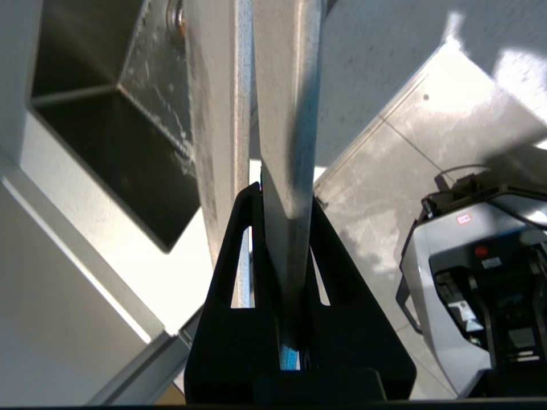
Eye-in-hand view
[INFO] point (453,102) camera depth (cm): 108.4
[INFO] camera depth of point (532,162) (cm): 105.0
[INFO] camera-to-point (432,212) distance (cm): 103.4
[INFO] deeper object, point (145,147) vs point (441,344): point (441,344)
[INFO] shallower of point (175,191) and point (537,325): point (175,191)
[INFO] point (145,147) / point (175,191) distance (cm): 12.4
